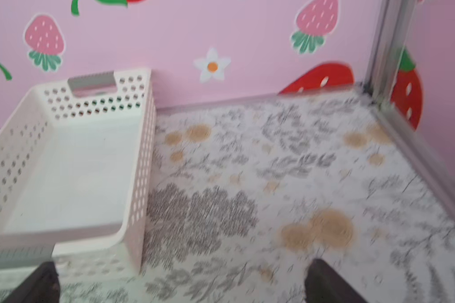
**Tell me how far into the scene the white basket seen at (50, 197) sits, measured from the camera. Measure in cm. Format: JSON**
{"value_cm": 41.8}

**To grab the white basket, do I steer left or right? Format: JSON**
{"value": "left"}

